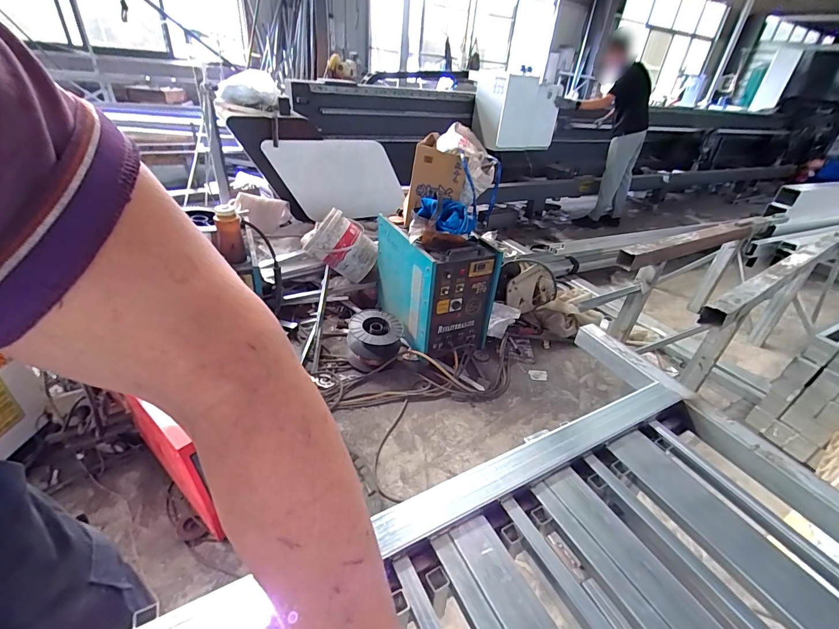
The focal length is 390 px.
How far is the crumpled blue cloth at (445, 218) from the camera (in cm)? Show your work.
Opposite edges: (414, 210), (477, 220)
Actual span ~ 26.7 cm
Apparent span = sqrt((477 - 414)**2 + (220 - 210)**2) = 64 px
Depth = focal length * actual span / apparent span = 390 * 26.7 / 64 = 162.7 cm
